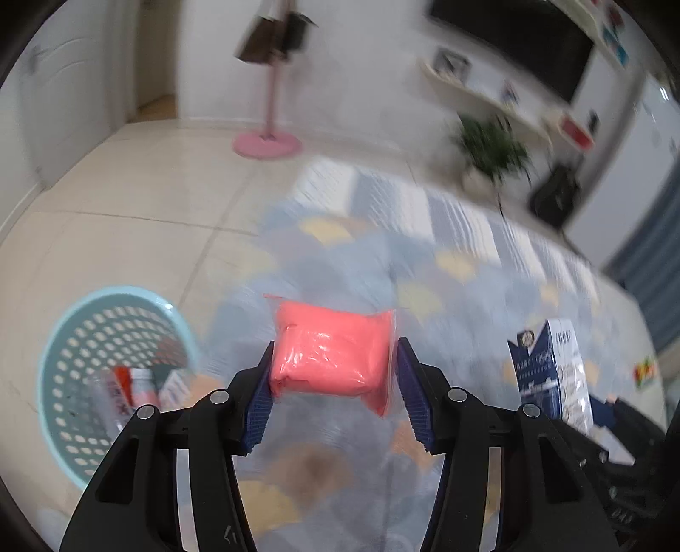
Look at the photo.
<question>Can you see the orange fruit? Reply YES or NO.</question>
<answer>NO</answer>
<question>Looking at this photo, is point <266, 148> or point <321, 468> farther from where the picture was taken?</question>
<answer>Of the two, point <266, 148> and point <321, 468>, the farther is point <266, 148>.</answer>
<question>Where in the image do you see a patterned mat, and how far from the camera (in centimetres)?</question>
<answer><446, 238>, 33.3 cm</answer>
